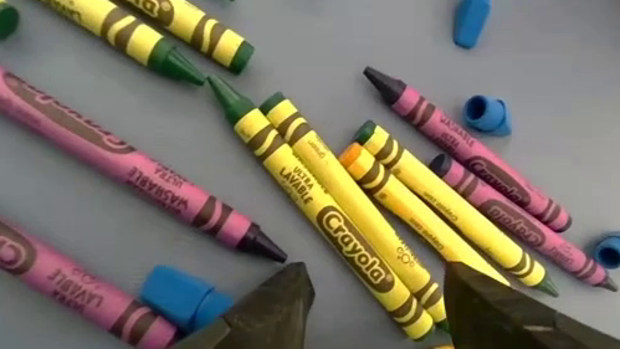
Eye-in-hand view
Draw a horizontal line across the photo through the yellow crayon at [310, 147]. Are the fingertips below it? yes
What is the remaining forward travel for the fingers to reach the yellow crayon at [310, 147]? 13 mm
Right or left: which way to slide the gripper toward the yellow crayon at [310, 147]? left
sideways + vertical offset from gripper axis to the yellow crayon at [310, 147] left by 17 mm, up by 36 mm
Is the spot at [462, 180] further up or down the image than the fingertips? up
